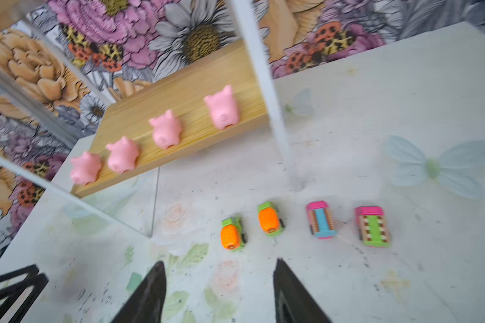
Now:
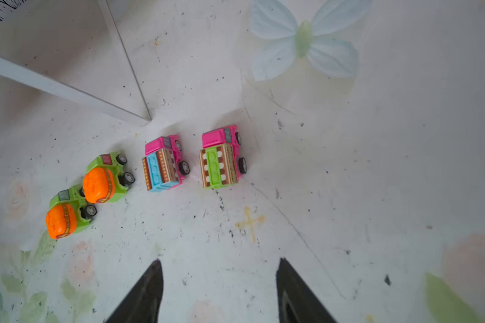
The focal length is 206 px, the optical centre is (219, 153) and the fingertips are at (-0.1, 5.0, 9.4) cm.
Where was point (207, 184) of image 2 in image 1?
[368, 239]
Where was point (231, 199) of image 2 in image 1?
[375, 261]
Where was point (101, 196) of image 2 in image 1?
[270, 227]
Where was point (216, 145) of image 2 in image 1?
[376, 215]
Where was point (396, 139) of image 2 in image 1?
out of view
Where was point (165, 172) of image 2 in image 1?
[332, 223]
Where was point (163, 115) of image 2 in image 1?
[313, 188]
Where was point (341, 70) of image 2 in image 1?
[467, 193]
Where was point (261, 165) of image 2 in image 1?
[402, 242]
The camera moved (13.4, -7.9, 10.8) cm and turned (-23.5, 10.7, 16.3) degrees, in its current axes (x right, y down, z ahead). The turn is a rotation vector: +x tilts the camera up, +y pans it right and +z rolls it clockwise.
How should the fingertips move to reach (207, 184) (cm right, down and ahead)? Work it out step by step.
Match in image 1: (368, 239)
Lens distortion: small
With the camera's turn undone = (368, 239) rotated by (23.5, -10.7, -16.3) degrees = (316, 114)
Parallax in x = 316 - 207 = 109 px
Pixels from centre = 316 - 219 = 97 px
Depth = (focal length · move right - pixels from centre · move ahead) / parallax = (206 · 13.4 - 97 · 10.8) / 109 = (2760.4 - 1047.6) / 109 = 1712.8 / 109 = 15.7 cm
Right of the camera ≈ -0.9 cm
Down from the camera ≈ 2.2 cm
Offset = (right, down, depth) - fingertips = (-0.9, 2.2, 15.7) - (-0.1, 5.0, 9.4) = (-0.8, -2.8, 6.3) cm
Between the fingers? no
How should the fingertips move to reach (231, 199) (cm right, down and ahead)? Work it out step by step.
Match in image 1: (375, 261)
Lens distortion: small
With the camera's turn undone = (375, 261) rotated by (23.5, -10.7, -16.3) degrees = (321, 129)
Parallax in x = 321 - 231 = 90 px
Pixels from centre = 321 - 219 = 102 px
Depth = (focal length · move right - pixels from centre · move ahead) / parallax = (206 · 13.4 - 102 · 10.8) / 90 = (2760.4 - 1101.6) / 90 = 1658.8 / 90 = 18.4 cm
Right of the camera ≈ 1.1 cm
Down from the camera ≈ 3.8 cm
Offset = (right, down, depth) - fingertips = (1.1, 3.8, 18.4) - (-0.1, 5.0, 9.4) = (1.2, -1.2, 9.0) cm
Between the fingers? no
